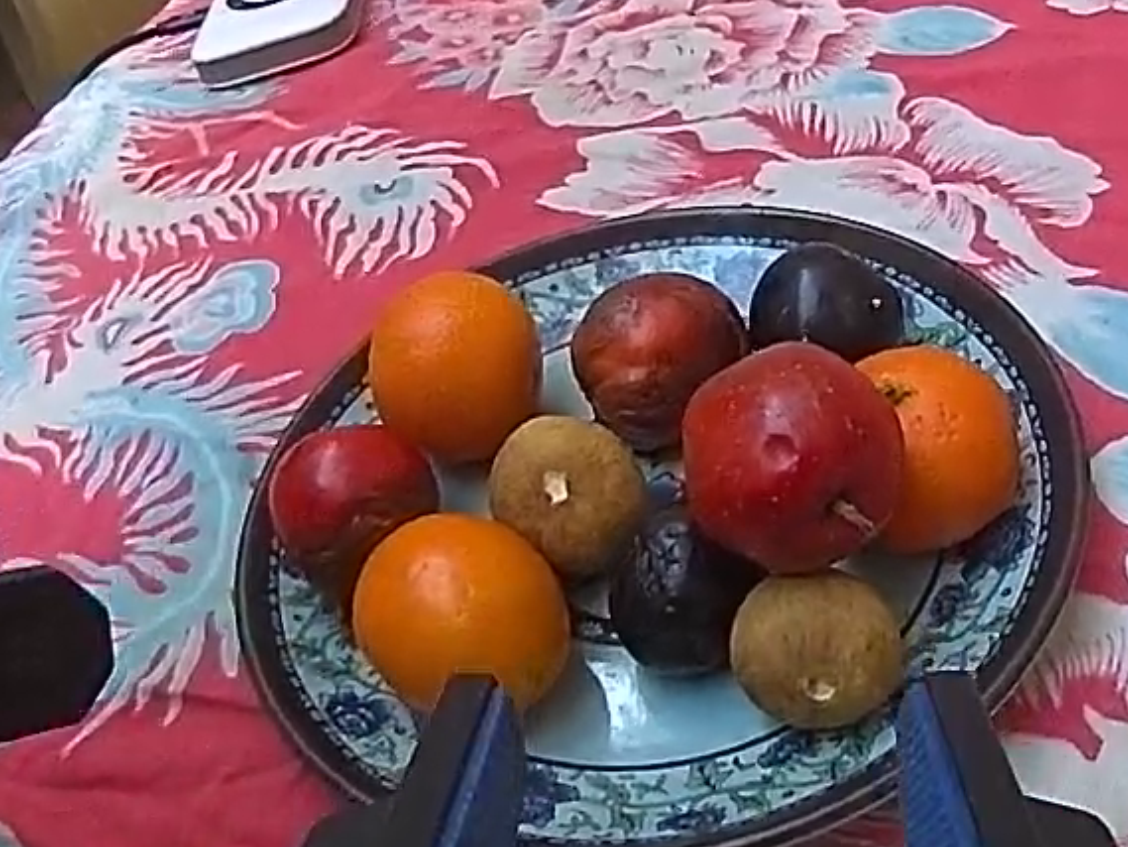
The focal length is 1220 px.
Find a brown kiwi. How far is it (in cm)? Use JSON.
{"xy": [817, 639], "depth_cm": 16.8}
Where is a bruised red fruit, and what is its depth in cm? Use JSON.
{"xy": [786, 443], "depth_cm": 16.4}
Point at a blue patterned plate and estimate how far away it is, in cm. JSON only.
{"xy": [641, 764], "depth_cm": 17.9}
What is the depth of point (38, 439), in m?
0.267
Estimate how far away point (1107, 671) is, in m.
0.180
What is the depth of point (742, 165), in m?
0.305
